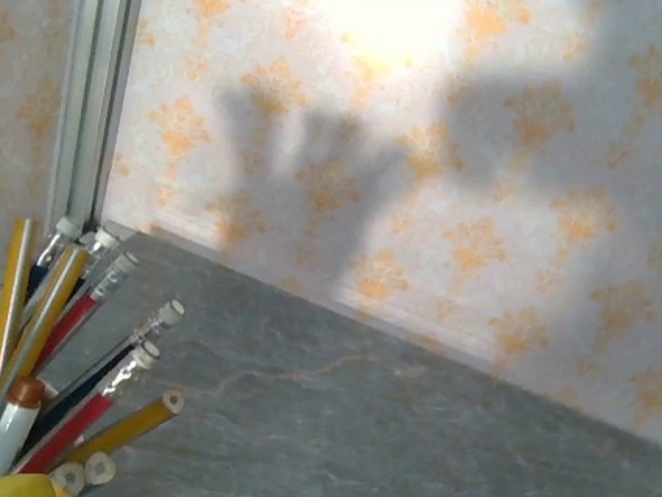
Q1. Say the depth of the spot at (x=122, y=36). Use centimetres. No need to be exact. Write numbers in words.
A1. fifty-three centimetres

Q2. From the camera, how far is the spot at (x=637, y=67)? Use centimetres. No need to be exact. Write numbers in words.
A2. forty-seven centimetres

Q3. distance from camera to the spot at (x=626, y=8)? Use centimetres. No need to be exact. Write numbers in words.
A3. forty-six centimetres

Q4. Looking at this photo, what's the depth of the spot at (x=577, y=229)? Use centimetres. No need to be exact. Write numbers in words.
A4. fifty-two centimetres

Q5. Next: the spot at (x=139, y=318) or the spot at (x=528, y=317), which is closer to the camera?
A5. the spot at (x=139, y=318)

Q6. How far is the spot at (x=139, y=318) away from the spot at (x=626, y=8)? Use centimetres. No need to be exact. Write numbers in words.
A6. forty-three centimetres

